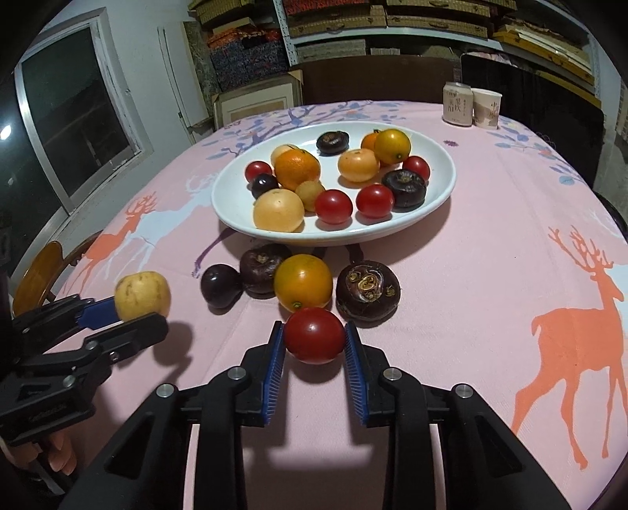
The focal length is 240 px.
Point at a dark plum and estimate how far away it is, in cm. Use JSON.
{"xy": [220, 285], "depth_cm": 16.1}
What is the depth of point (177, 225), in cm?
26.8
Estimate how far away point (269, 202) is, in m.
0.181
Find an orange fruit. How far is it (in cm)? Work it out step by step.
Position in the image: (303, 281)
Edge pixels: (273, 286), (332, 278)
Apparent span = sqrt((332 - 273)^2 + (286 - 278)^2) = 60 px
Physical span: about 3.6 cm
Distance from the camera = focal length * physical span / apparent span = 240 * 3.6 / 60 = 14.4 cm
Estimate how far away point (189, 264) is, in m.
0.217
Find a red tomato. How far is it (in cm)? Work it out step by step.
Position in the image: (314, 334)
Edge pixels: (283, 335), (346, 335)
Apparent span = 346 - 283 = 63 px
Physical span: about 3.0 cm
Distance from the camera = focal length * physical span / apparent span = 240 * 3.0 / 63 = 11.4 cm
